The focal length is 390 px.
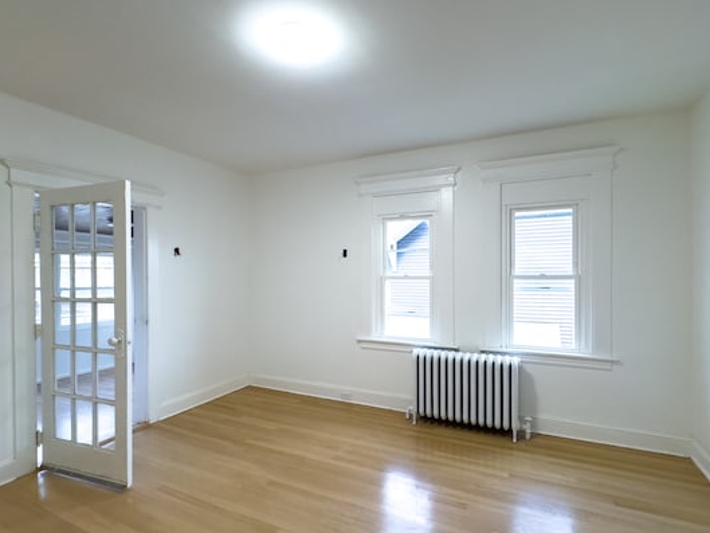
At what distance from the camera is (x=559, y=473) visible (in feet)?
9.36

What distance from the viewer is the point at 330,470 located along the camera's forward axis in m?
2.89

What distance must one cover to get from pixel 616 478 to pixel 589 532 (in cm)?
78

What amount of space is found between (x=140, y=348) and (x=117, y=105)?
7.30ft

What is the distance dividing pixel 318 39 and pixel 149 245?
105 inches

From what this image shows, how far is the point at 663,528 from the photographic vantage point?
2219 mm

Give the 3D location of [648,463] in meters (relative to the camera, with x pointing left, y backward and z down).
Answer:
(-2.24, -2.97, 1.51)

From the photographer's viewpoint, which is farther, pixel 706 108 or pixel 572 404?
pixel 572 404

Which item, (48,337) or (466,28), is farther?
(48,337)

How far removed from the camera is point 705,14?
6.48ft

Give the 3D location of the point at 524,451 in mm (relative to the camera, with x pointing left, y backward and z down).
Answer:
(-1394, -3213, 1532)

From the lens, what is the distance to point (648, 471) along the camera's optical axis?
285cm

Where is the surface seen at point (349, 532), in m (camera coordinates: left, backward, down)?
(0.03, -2.18, 1.50)

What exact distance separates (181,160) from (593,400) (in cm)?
459

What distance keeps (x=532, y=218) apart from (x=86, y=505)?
4.06 m

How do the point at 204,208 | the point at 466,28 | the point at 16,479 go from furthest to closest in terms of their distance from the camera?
the point at 204,208 > the point at 16,479 > the point at 466,28

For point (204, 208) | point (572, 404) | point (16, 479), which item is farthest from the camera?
point (204, 208)

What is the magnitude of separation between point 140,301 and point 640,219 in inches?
179

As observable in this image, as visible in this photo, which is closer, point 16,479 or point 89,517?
point 89,517

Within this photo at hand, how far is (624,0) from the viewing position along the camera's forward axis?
1.86 metres

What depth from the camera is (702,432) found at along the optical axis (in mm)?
2923

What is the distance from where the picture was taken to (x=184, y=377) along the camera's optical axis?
417 centimetres

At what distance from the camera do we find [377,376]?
4.28 m
